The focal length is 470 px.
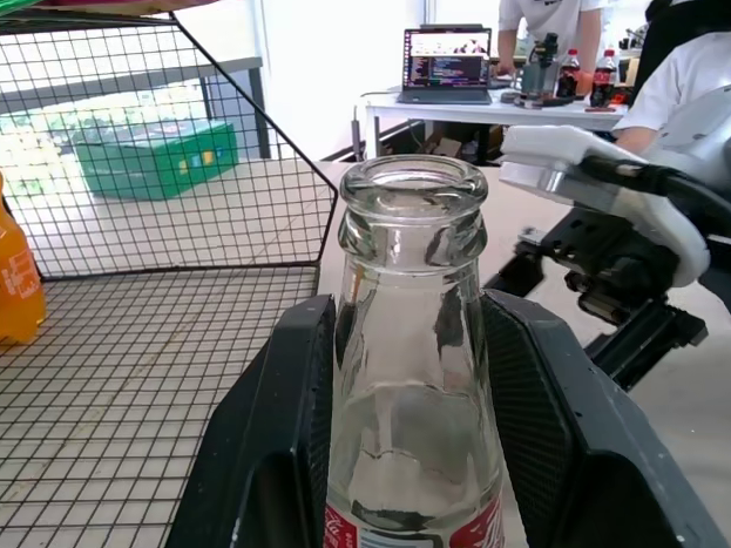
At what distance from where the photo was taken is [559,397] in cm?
6.4

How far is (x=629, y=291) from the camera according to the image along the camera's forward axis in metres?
0.188

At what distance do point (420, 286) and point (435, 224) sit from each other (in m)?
0.012

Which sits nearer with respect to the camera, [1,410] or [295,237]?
[1,410]

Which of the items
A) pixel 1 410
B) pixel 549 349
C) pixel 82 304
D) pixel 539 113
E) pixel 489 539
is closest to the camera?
pixel 549 349

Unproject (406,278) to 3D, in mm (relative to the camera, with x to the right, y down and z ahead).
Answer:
(8, 1, 88)

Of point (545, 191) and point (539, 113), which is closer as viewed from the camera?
point (545, 191)

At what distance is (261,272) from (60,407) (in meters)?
0.177

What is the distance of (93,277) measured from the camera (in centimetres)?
40.9

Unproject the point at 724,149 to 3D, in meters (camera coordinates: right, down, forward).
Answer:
(0.153, -0.053, 0.192)

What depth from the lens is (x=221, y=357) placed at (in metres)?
0.301

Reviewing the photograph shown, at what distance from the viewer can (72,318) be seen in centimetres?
35.1

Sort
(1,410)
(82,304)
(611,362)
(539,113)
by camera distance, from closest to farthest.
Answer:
(611,362) < (1,410) < (82,304) < (539,113)

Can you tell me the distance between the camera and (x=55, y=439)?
245 millimetres

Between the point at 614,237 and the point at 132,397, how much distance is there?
271 millimetres

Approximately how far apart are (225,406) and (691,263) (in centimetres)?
18.6

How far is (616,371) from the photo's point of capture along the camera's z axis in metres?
0.181

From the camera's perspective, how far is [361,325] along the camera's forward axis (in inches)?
3.68

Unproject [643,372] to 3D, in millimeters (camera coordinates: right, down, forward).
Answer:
(114, 41, 186)

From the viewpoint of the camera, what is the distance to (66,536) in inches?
7.65

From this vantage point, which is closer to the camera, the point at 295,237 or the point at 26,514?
the point at 26,514

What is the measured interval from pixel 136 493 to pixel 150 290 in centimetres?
20.6

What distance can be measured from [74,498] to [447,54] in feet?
5.728
